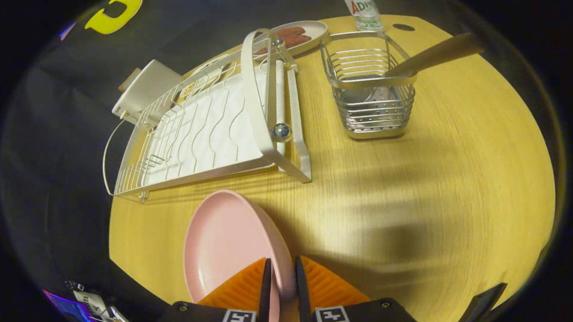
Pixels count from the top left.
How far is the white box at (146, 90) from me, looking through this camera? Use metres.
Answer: 0.393
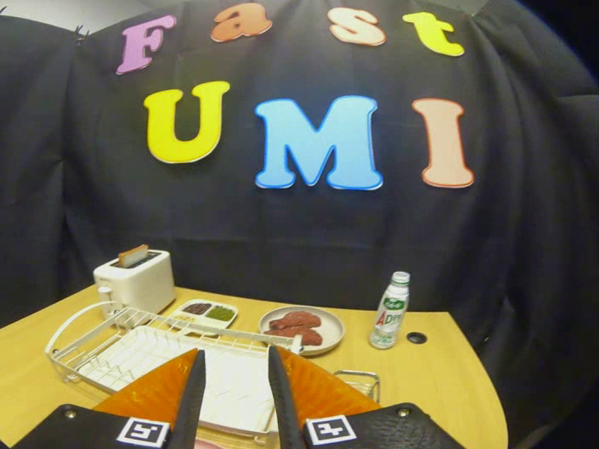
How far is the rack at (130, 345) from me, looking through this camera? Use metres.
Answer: 0.453
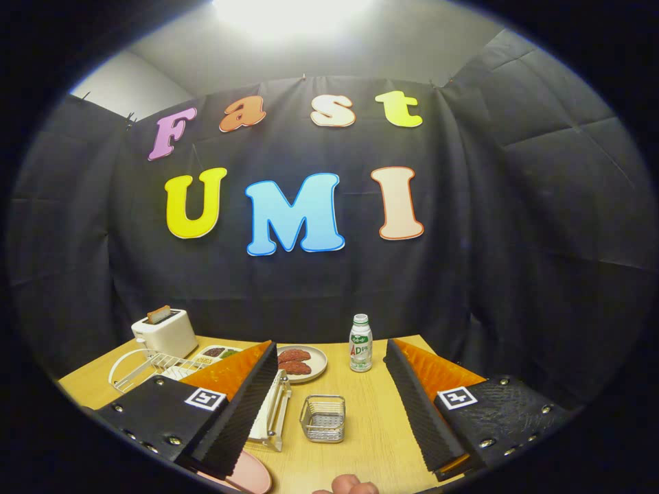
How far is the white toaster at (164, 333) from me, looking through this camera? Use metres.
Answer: 0.480
